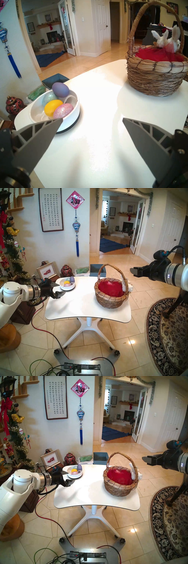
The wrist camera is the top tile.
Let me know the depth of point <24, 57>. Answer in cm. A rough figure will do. 105
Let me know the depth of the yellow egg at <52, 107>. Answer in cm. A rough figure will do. 23
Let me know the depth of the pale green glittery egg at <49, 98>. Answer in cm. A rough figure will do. 26
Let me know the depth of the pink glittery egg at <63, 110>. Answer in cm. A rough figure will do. 21
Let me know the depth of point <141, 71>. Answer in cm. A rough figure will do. 26
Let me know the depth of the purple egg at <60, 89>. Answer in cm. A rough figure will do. 25
